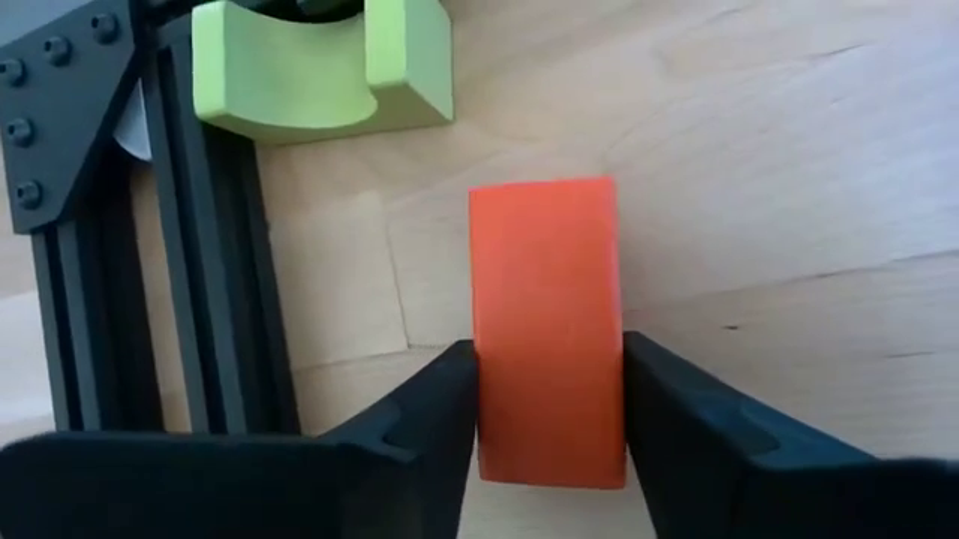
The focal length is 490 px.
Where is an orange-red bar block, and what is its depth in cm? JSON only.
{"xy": [547, 324], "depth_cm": 9.5}
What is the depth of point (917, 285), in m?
0.106
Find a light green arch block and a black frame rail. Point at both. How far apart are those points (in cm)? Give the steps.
Light green arch block: pixel (324, 68), depth ~ 13.3 cm
Black frame rail: pixel (210, 270), depth ~ 14.0 cm
Gap across the image ~ 6.6 cm
Depth gap = 14.0 - 13.3 = 0.7 cm
Distance = sqrt(gap across the image**2 + depth gap**2) = sqrt(6.6**2 + 0.7**2) = 6.6 cm
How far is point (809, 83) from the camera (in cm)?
11.3
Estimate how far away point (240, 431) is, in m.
0.136
